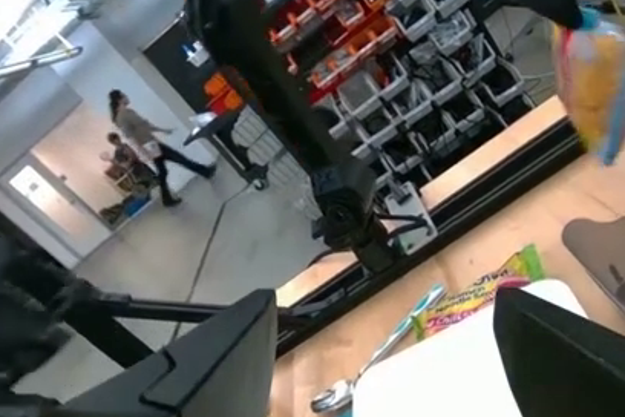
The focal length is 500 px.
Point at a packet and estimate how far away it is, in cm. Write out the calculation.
Pixel: (520, 272)
Opposite edges: (415, 324), (540, 259)
Span in the image = √((540 − 415)² + (324 − 259)²) = 141 px
True span ≈ 14.3 cm
Depth = focal length × true span / span in the image = 500 × 14.3 / 141 = 50.7 cm
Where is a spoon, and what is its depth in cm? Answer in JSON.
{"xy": [331, 400], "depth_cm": 54.9}
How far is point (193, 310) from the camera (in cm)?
66.7
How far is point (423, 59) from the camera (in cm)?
216.7
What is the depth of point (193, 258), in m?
4.113
